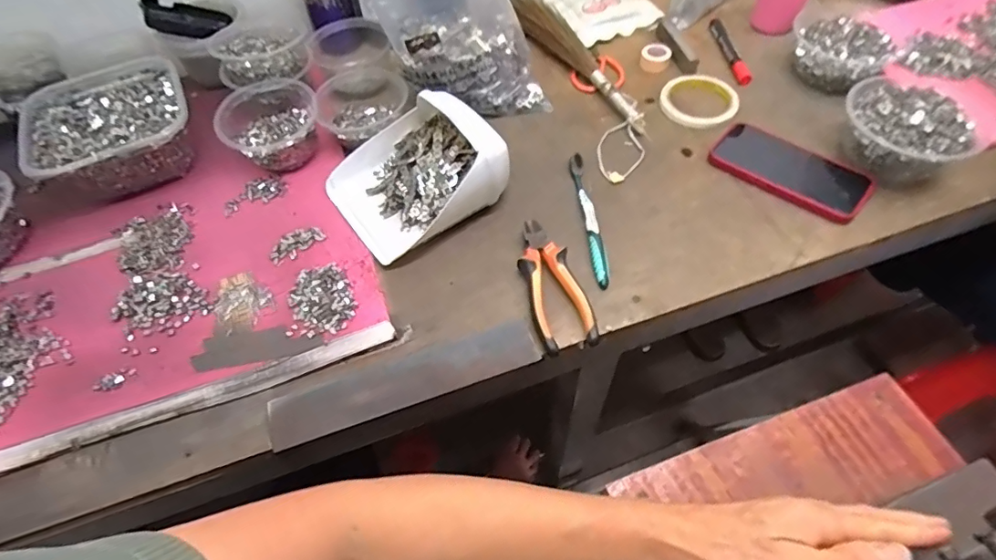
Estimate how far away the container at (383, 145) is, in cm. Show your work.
Edges: (357, 236), (487, 121)
Real size parallel to the image plane ≈ 19.0 cm
Size in pixels = √((487 - 357)² + (236 - 121)²) = 174 px
Focal length ≈ 520 px
Depth = focal length × real size / size in pixels = 520 × 19.0 / 174 = 56.8 cm
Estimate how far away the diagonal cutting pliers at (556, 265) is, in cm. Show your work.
Edges: (525, 221), (595, 343)
Real size parallel to the image plane ≈ 14.1 cm
Size in pixels = √((595 - 525)² + (343 - 221)²) = 141 px
Depth = focal length × real size / size in pixels = 520 × 14.1 / 141 = 52.0 cm
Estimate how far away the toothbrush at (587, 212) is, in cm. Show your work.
Edges: (574, 154), (605, 289)
Real size parallel to the image plane ≈ 15.4 cm
Size in pixels = √((605 - 574)² + (289 - 154)²) = 139 px
Depth = focal length × real size / size in pixels = 520 × 15.4 / 139 = 57.6 cm
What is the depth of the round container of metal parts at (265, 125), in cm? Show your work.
Edges: (213, 125), (316, 125)
Real size parallel to the image plane ≈ 12.5 cm
Size in pixels = 316 - 213 = 103 px
Depth = focal length × real size / size in pixels = 520 × 12.5 / 103 = 63.1 cm
